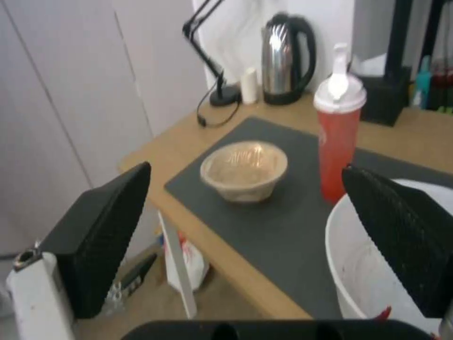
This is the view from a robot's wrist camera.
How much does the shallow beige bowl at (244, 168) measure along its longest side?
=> 8.1in.
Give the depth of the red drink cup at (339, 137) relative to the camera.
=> 16.8in.
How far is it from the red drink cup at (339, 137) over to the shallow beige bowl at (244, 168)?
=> 9.5in.
